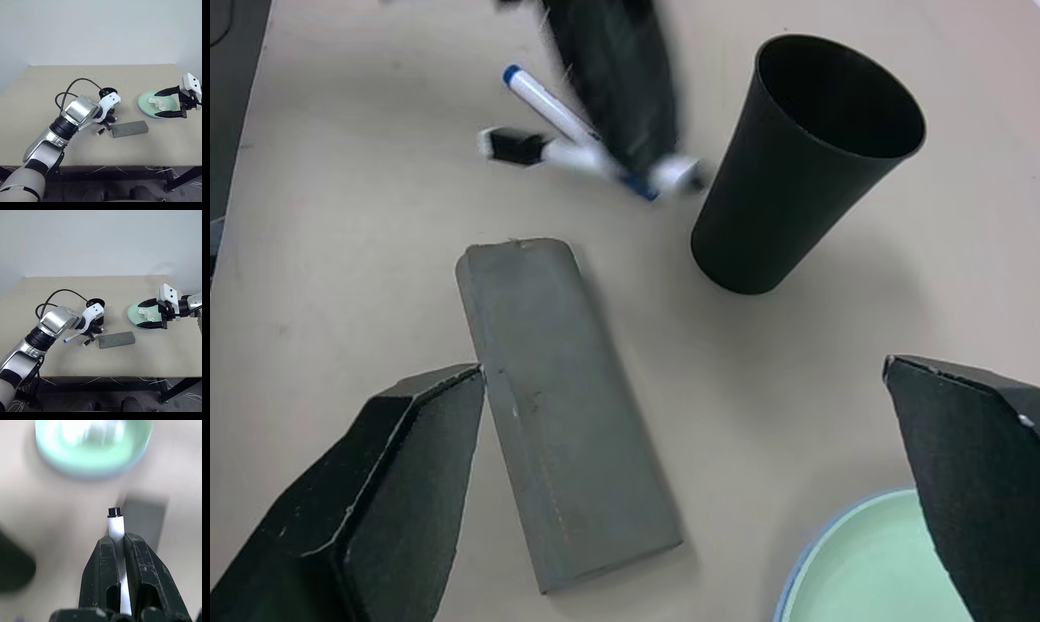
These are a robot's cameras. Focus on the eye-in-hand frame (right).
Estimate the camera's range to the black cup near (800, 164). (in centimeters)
approximately 25 cm
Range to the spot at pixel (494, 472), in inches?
approximately 10 in
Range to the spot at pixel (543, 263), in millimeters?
approximately 287 mm
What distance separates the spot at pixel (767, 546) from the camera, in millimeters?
approximately 258 mm
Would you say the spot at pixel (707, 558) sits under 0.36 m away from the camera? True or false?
true
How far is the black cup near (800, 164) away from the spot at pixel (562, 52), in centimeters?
approximately 12 cm
